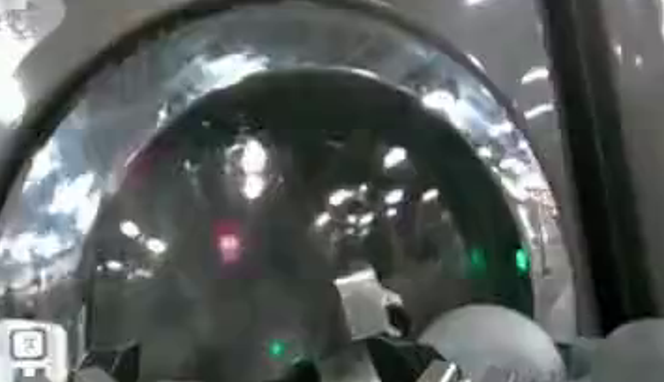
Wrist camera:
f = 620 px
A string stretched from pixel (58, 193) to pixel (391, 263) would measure 11.4 in.
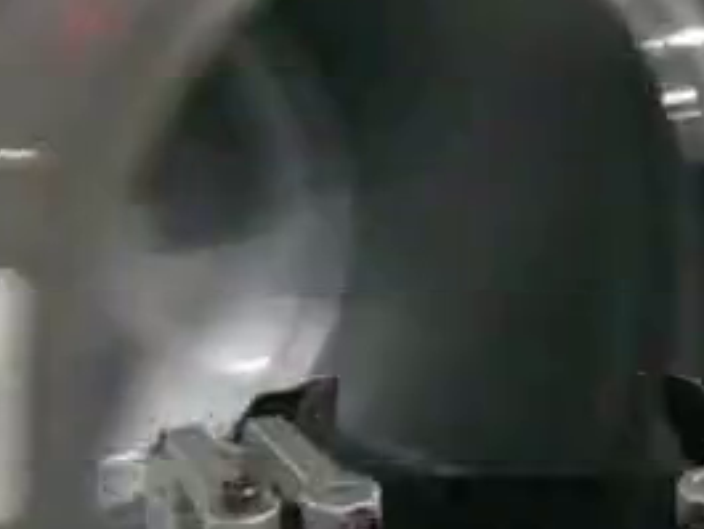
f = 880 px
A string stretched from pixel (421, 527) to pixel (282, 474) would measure 1.0 in.
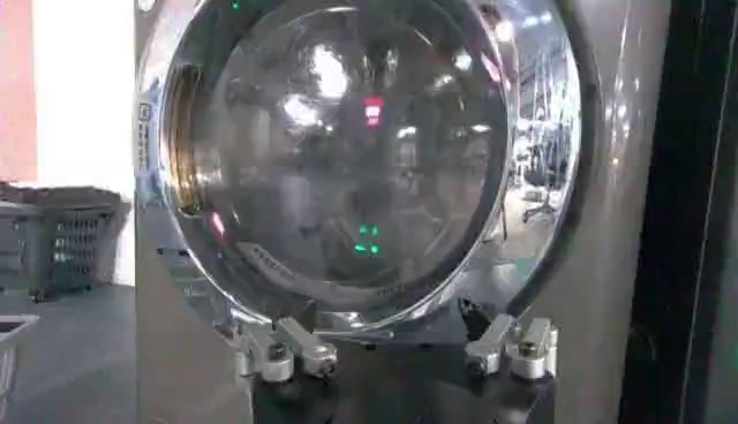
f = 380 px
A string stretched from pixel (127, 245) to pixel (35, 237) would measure 10.5 in.
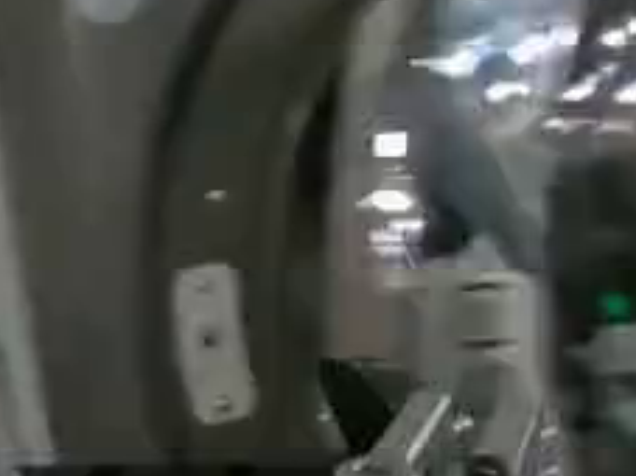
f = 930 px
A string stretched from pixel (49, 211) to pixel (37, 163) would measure 1.0 in.
